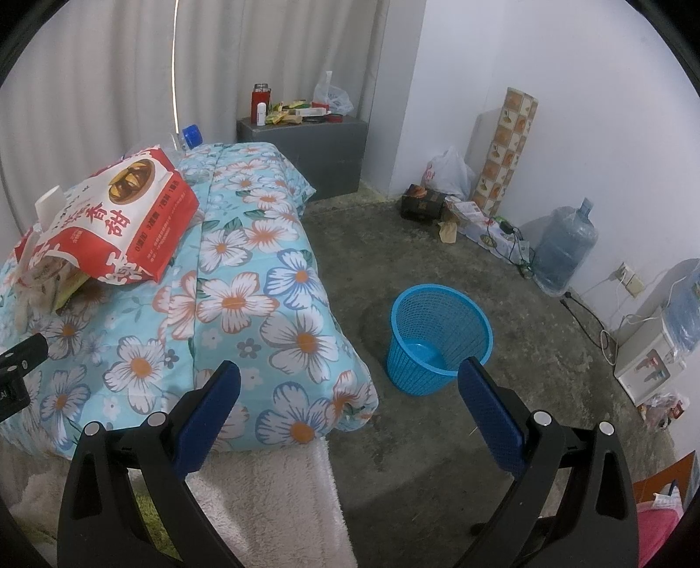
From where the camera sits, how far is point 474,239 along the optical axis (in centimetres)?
122.1

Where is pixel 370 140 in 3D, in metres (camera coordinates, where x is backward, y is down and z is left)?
(-1.325, -0.824, -0.134)

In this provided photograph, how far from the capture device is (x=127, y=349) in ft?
0.472

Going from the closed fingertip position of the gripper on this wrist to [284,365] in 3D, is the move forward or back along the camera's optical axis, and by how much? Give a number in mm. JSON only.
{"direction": "forward", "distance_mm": 42}

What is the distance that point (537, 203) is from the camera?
1127 mm

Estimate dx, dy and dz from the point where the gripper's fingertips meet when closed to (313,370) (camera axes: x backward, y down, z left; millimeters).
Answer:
(-44, 18, 23)

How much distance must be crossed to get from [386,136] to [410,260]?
2.253 ft

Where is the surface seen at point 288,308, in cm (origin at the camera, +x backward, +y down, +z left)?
(-20.4, 1.5, 4.4)

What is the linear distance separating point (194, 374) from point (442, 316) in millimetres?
651

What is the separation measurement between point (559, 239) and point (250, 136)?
1428 mm

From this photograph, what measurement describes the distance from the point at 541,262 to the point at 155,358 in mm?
1431

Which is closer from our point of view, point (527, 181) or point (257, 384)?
point (257, 384)

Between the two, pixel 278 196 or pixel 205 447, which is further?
pixel 278 196

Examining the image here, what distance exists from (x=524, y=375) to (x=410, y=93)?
1258mm

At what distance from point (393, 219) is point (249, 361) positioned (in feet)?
3.934

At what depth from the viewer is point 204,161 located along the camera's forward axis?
38.1 cm

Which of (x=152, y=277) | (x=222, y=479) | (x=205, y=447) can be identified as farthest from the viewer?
(x=152, y=277)

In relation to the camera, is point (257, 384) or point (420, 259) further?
point (420, 259)

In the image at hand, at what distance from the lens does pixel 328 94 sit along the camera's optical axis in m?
1.124

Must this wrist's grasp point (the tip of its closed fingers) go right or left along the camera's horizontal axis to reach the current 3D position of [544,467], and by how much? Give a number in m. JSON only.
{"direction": "right", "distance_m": 0.047}

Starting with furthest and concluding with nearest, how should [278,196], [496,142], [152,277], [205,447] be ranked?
[496,142] > [278,196] > [152,277] > [205,447]

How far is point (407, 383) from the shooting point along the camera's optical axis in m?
0.636

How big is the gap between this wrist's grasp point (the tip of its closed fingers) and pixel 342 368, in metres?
0.058

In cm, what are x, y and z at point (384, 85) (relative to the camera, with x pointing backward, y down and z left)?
(-108.4, -104.1, -19.8)

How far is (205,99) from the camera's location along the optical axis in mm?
834

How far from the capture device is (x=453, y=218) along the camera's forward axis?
120.8cm

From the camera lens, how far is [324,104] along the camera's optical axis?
1.091 metres
